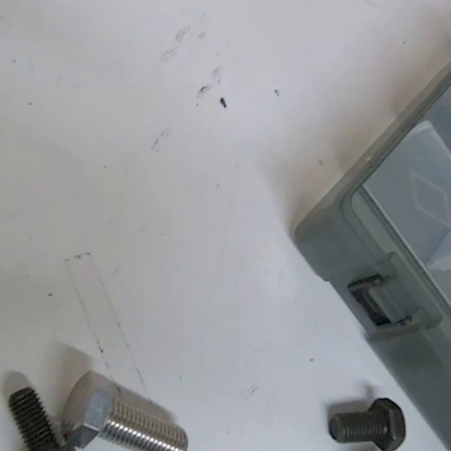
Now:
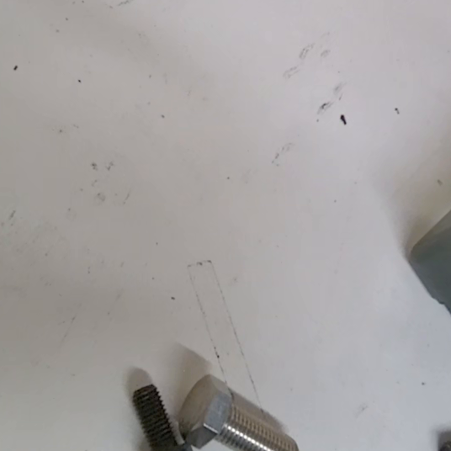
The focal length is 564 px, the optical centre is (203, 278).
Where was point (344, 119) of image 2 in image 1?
[224, 103]
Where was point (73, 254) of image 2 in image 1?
out of view
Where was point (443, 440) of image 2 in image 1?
[332, 413]
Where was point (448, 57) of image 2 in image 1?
[324, 38]
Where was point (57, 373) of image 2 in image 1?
out of view
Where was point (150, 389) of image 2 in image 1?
[27, 392]
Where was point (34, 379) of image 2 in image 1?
out of view
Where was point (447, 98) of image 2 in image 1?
[325, 79]
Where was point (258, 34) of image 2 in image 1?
[131, 17]
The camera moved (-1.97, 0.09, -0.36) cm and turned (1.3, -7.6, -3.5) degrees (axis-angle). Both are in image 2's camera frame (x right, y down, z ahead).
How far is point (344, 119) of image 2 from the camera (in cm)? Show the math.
In image 1: (224, 103)
Lens distortion: small, but non-square pixels can throw off triangulation
Estimated depth ≈ 29.9 cm
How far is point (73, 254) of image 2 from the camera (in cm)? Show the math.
In image 1: out of view, so can't triangulate
Estimated depth ≈ 23.3 cm
